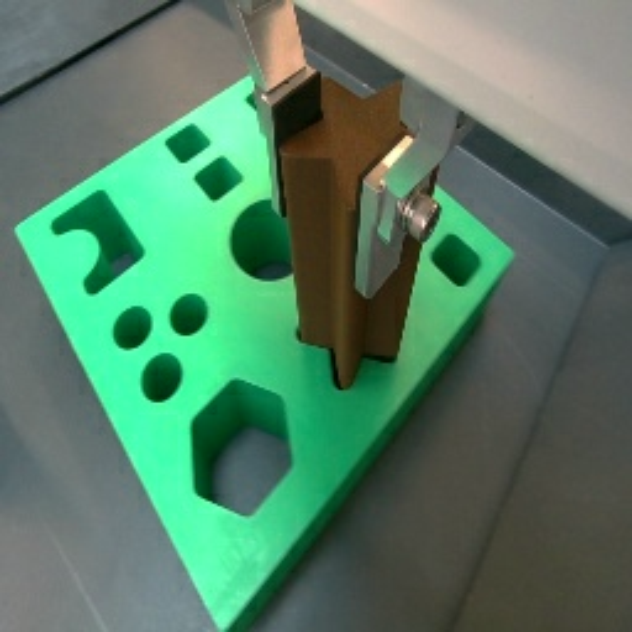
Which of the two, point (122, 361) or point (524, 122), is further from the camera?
point (122, 361)

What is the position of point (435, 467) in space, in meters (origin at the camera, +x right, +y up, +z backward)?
(0.079, -0.071, -0.238)

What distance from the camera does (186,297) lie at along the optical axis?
0.231 meters

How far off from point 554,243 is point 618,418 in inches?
5.59

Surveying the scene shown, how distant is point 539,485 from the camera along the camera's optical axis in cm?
21.7

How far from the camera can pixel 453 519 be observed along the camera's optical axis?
22.5 centimetres

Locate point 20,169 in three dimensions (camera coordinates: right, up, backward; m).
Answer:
(-0.261, 0.100, -0.345)

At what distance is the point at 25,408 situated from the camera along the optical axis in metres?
0.249

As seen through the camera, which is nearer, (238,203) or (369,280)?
(369,280)

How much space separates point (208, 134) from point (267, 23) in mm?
187

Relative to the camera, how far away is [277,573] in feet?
0.595

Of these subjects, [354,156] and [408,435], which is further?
[408,435]

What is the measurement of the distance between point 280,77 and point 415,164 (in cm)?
5.3

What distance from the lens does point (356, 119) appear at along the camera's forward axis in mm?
138

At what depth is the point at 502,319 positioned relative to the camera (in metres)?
0.286

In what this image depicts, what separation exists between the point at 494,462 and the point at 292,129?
0.200 meters

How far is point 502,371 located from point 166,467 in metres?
0.221

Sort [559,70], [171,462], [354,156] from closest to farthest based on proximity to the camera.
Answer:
[559,70] → [354,156] → [171,462]

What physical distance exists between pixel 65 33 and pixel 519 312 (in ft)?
1.628

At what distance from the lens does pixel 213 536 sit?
17.3 cm

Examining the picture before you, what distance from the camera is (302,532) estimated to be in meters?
0.175

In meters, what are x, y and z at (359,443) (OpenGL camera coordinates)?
(0.025, -0.048, -0.193)

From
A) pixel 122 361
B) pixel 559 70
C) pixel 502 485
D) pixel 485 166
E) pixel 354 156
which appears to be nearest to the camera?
pixel 559 70
